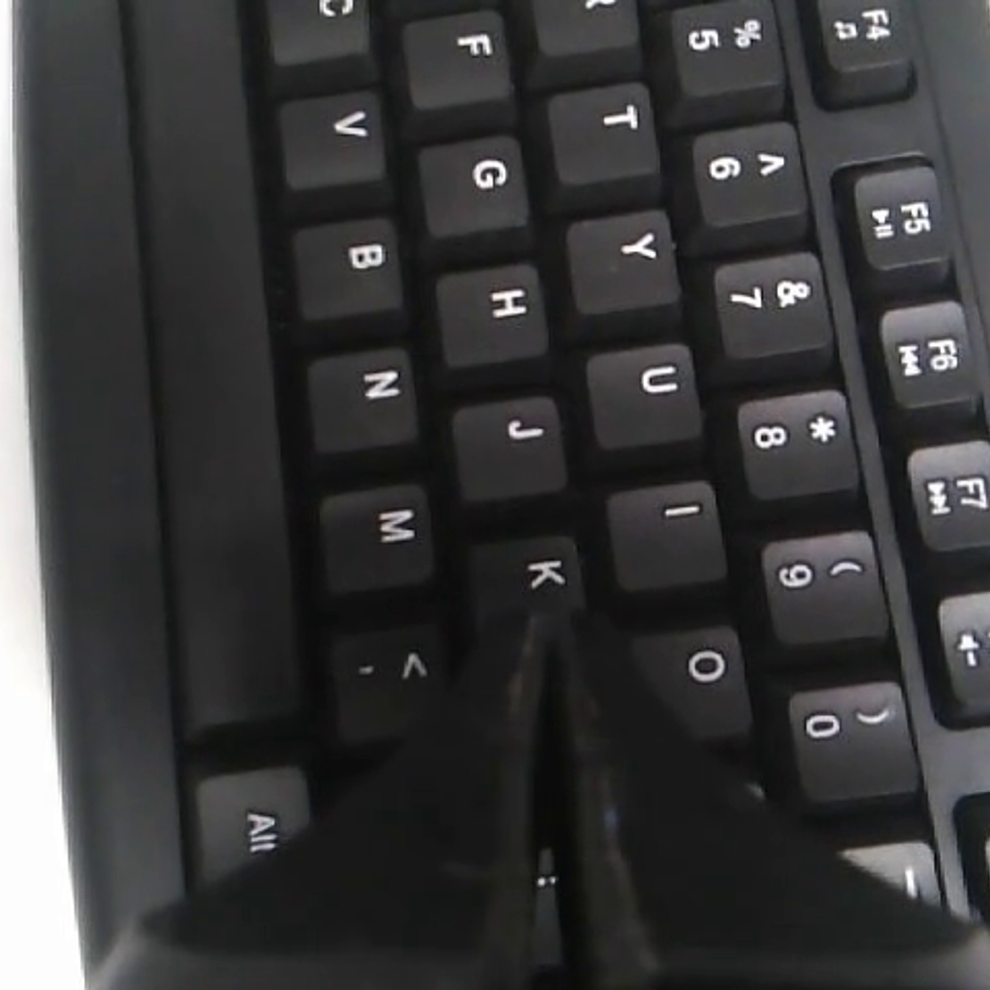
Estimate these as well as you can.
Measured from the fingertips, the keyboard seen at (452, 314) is six centimetres away.
